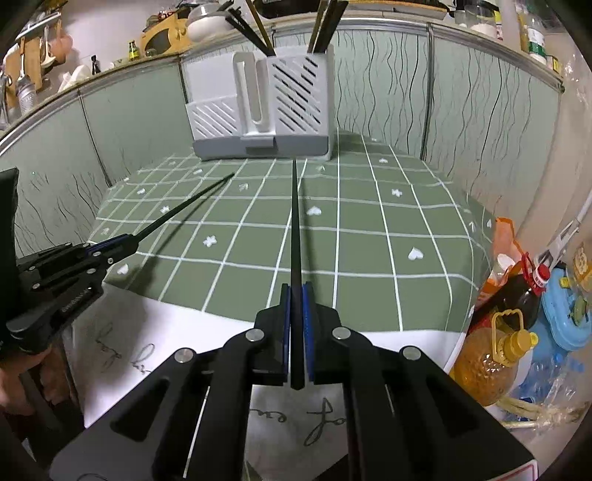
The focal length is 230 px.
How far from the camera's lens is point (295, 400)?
106 mm

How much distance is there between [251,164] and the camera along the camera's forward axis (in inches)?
13.22

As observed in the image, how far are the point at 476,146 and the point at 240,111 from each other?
0.597 metres

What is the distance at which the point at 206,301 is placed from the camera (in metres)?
0.165

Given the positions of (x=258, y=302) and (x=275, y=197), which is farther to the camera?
(x=275, y=197)

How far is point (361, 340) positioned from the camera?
0.075m

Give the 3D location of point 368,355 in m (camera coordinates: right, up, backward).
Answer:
(0.025, -0.040, -0.067)

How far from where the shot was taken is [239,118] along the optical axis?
0.310 m

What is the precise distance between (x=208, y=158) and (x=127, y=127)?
55.2cm

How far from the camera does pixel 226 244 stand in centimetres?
20.9

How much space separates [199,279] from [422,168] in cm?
34.0

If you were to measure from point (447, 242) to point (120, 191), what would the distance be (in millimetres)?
503

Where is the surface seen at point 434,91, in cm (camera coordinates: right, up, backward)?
(35.7, 36.9, -40.7)

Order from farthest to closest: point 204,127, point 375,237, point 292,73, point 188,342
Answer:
point 204,127, point 292,73, point 375,237, point 188,342

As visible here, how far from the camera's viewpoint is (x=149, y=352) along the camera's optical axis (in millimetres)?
130

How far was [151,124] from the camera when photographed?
0.668 metres

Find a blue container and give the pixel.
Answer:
(566,315)

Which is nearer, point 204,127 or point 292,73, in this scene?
point 292,73
